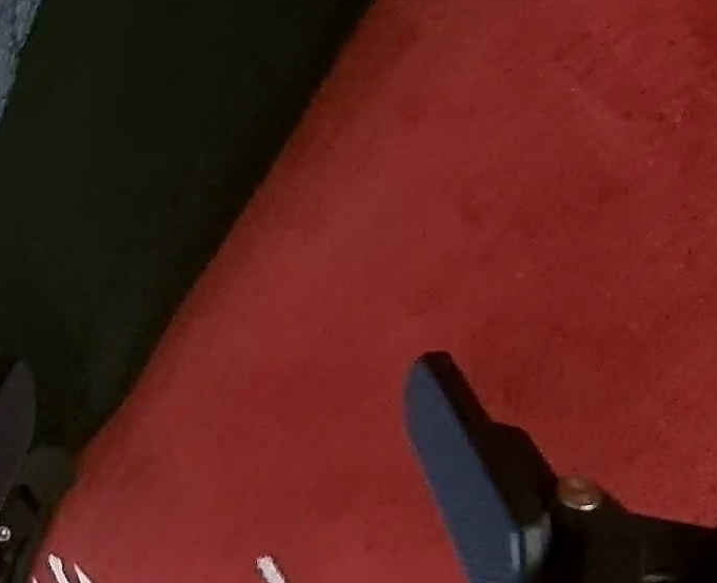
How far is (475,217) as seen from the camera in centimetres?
13.1

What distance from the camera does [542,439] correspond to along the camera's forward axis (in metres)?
0.132

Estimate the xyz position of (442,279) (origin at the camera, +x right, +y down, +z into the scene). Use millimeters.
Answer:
(18, -2, 139)

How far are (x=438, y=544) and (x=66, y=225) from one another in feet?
0.554

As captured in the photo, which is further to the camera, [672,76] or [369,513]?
[369,513]

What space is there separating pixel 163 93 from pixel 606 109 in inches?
4.80

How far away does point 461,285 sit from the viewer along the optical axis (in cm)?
13.7

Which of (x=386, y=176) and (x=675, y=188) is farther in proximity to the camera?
(x=386, y=176)

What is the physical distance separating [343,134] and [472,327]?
52 millimetres

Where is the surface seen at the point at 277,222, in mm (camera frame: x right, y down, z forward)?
(-21, -17, 165)

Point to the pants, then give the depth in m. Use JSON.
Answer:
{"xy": [193, 27], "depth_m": 0.159}

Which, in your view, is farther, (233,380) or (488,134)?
(233,380)

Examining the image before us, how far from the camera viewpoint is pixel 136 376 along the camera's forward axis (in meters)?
0.226

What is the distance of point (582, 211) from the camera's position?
0.384 feet

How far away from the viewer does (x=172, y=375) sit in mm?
211

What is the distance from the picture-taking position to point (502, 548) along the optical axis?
7.8 centimetres

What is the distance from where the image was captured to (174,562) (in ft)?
0.794

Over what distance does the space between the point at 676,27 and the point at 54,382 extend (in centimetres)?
26.4
